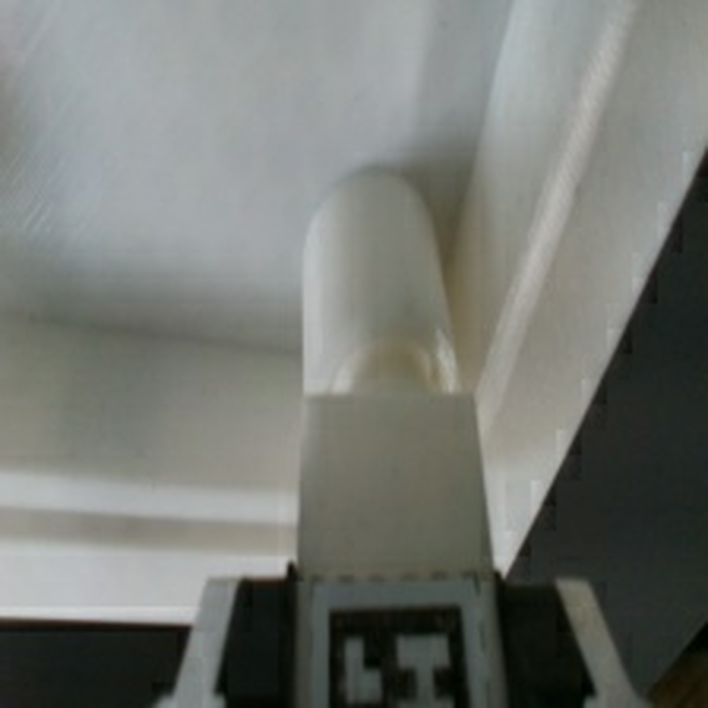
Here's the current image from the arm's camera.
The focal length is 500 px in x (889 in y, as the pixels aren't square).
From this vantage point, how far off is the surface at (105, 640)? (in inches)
Its depth is about 8 in.
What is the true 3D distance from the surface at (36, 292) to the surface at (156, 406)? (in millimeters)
Approximately 33 mm.
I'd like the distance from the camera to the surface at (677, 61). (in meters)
It's about 0.08 m away.
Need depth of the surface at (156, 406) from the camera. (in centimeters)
Looks like 12 cm.
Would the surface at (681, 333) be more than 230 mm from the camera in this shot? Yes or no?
No
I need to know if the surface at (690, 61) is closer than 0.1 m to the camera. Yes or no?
Yes
